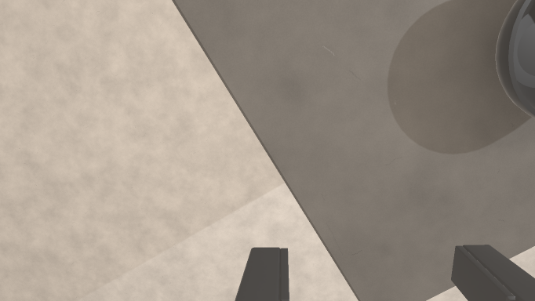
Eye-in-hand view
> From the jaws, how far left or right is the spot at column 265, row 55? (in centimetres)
3.8 left
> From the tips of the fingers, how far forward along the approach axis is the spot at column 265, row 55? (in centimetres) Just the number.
15.6
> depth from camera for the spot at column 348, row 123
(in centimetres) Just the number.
24.4
